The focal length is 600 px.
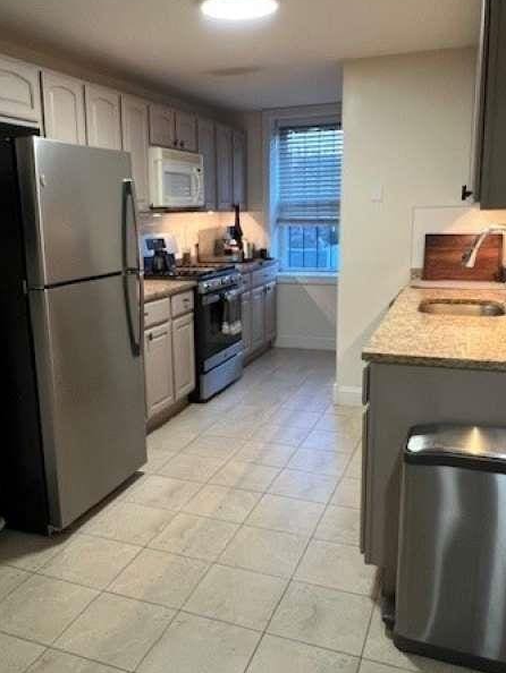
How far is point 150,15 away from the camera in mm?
2862

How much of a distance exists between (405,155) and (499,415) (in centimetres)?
249

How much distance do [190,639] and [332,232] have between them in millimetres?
4558

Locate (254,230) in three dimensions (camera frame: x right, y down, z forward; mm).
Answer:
(11, -1064, 6092)

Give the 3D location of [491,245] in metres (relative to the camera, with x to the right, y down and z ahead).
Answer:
(1.48, -0.57, 3.87)

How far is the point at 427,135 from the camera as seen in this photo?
155 inches

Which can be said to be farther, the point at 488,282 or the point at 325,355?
the point at 325,355

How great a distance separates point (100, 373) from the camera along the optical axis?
9.02 feet

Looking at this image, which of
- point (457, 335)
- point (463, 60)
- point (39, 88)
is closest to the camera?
point (457, 335)

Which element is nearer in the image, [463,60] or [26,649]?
[26,649]

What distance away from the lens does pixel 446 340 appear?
219cm

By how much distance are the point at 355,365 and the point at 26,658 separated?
2.97m

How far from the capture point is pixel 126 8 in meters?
2.75

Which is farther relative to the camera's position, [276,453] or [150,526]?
[276,453]

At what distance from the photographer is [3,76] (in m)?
2.79

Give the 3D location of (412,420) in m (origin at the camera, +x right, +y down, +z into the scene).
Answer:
(0.52, 0.28, 2.02)

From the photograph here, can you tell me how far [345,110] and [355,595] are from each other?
3.02 metres

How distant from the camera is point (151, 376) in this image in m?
3.69

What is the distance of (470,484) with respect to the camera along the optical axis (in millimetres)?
1730

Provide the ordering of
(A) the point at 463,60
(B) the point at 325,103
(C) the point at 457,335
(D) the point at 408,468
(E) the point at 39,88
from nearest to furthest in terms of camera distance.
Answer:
(D) the point at 408,468
(C) the point at 457,335
(E) the point at 39,88
(A) the point at 463,60
(B) the point at 325,103

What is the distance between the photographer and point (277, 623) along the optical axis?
204 centimetres

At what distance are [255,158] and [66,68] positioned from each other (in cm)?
267

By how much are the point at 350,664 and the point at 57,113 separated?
290 centimetres
